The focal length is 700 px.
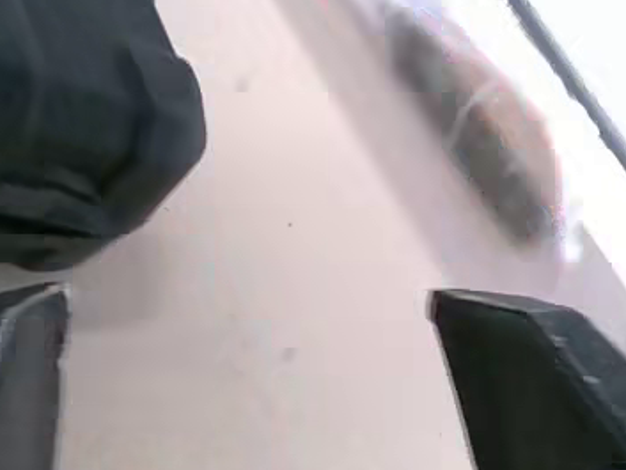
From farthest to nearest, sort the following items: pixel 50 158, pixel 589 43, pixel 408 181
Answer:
1. pixel 589 43
2. pixel 408 181
3. pixel 50 158

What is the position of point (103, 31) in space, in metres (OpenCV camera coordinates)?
(-0.052, -0.051, 0.174)

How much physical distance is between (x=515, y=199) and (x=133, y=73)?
0.348m

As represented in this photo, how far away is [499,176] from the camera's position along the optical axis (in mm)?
478

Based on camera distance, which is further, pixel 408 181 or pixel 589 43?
pixel 589 43

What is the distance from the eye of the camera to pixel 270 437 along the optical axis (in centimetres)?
22.1

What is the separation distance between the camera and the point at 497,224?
48.2cm

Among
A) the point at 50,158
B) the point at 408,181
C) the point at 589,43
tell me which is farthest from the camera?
the point at 589,43

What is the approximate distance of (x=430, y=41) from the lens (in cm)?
50.1

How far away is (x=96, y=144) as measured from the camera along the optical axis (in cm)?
15.9

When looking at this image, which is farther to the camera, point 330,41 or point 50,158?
point 330,41

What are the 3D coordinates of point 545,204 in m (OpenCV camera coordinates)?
(0.144, -0.018, 0.473)

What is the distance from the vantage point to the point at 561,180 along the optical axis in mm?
501

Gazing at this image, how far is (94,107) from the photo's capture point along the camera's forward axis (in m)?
0.156

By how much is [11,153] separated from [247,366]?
0.117 metres

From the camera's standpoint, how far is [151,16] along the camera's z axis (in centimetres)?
20.0

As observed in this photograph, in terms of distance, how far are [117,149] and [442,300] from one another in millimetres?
91

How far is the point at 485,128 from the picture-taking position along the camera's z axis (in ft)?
1.574

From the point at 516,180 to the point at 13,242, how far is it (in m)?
0.369

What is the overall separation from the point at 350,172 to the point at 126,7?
0.199 metres

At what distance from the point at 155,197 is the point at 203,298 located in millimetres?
59

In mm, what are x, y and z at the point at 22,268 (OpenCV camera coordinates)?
(-79, 9, 185)
